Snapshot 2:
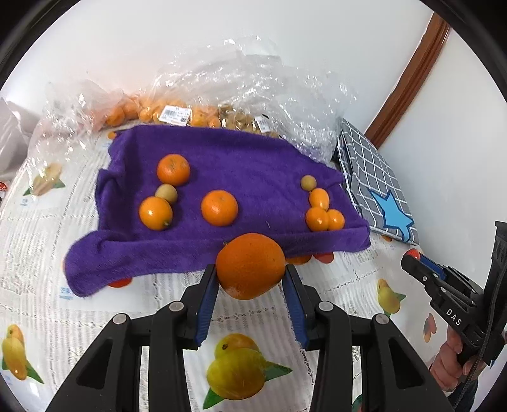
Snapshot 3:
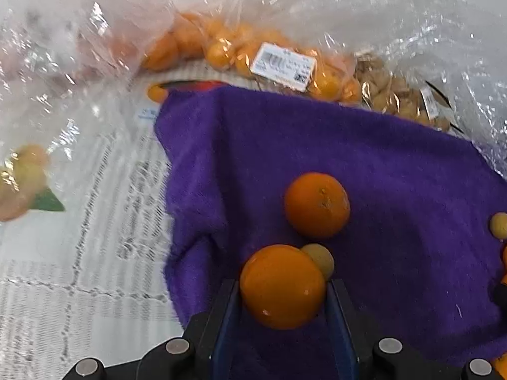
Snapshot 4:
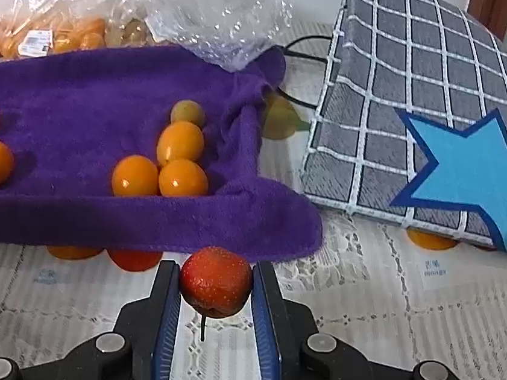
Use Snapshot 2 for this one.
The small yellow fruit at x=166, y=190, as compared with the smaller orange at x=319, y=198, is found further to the left in the image.
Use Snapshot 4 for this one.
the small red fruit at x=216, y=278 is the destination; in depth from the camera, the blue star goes closer
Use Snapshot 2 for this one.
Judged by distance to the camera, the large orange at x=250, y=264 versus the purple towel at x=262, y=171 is closer.
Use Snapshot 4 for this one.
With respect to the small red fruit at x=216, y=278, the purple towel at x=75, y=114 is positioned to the left in the frame.
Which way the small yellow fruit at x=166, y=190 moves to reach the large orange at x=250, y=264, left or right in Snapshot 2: right.
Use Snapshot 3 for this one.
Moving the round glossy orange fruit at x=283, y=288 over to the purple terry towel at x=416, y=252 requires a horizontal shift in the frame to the right.
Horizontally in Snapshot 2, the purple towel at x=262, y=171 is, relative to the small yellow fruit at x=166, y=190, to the right.
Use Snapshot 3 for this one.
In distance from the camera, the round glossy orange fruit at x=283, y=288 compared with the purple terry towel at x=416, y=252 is closer.
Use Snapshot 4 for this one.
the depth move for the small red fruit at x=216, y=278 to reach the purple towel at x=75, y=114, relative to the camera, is farther
